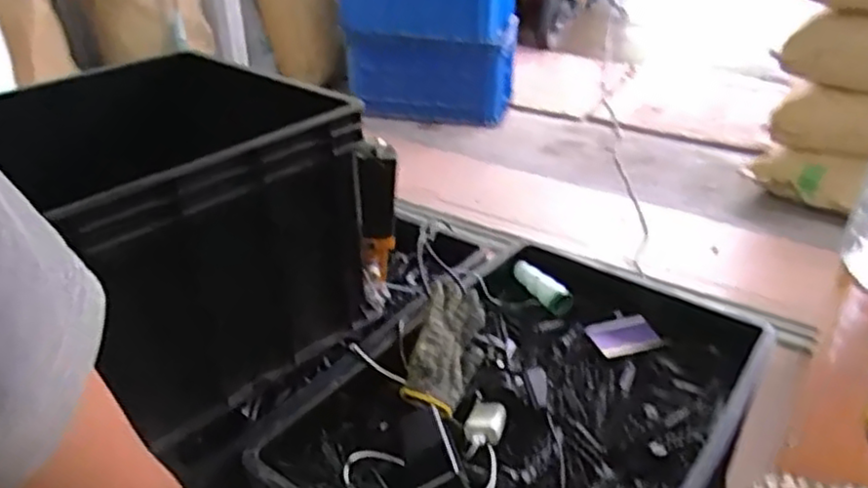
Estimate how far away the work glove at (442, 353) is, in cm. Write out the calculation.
Edges: (472, 288), (436, 407)
Actual size ≈ 16.5 cm
Size in pixels = √((472 − 436)² + (407 − 288)²) = 124 px
Focal length ≈ 680 px
Distance from the camera = focal length × actual size ÷ size in pixels = 680 × 16.5 ÷ 124 = 90.5 cm
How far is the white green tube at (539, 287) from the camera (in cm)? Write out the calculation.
Edges: (514, 264), (569, 309)
Actual size ≈ 11.1 cm
Size in pixels = √((569 − 514)² + (309 − 264)²) = 71 px
Distance from the camera = focal length × actual size ÷ size in pixels = 680 × 11.1 ÷ 71 = 106.3 cm
